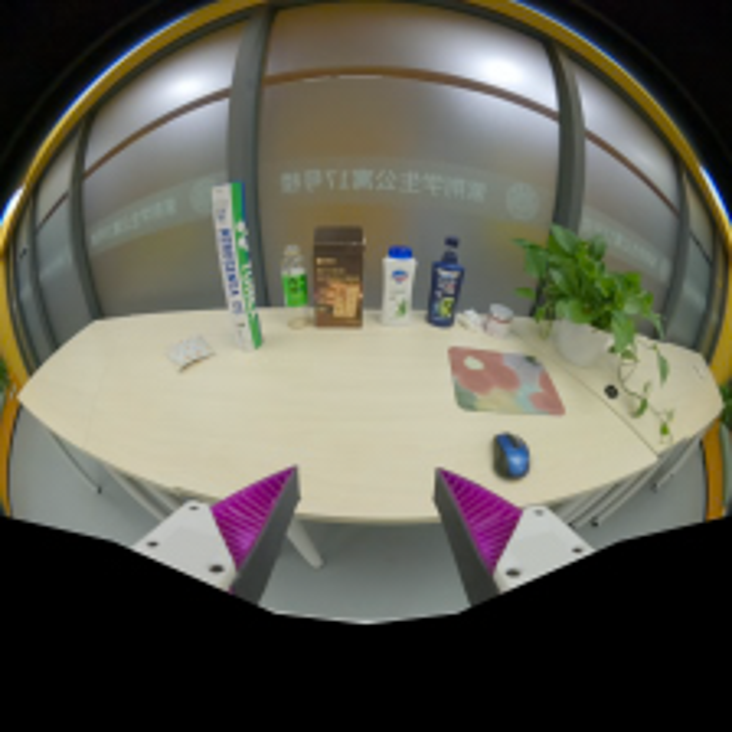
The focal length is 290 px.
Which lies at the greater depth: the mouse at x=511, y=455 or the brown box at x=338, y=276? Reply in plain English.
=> Of the pair the mouse at x=511, y=455 and the brown box at x=338, y=276, the one farther out is the brown box.
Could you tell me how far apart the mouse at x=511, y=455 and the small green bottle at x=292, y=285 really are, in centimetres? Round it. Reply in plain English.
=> The 3D distance between the mouse at x=511, y=455 and the small green bottle at x=292, y=285 comes to 58 centimetres.
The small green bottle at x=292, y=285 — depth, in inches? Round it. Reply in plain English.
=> The small green bottle at x=292, y=285 appears at a camera distance of 26 inches.
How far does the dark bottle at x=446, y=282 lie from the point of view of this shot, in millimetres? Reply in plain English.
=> The dark bottle at x=446, y=282 is at a depth of 663 millimetres.
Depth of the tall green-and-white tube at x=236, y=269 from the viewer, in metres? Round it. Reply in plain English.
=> The tall green-and-white tube at x=236, y=269 is at a depth of 0.52 metres.
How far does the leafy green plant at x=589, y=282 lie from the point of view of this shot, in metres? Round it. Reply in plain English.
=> The z-distance from the camera to the leafy green plant at x=589, y=282 is 0.51 metres.
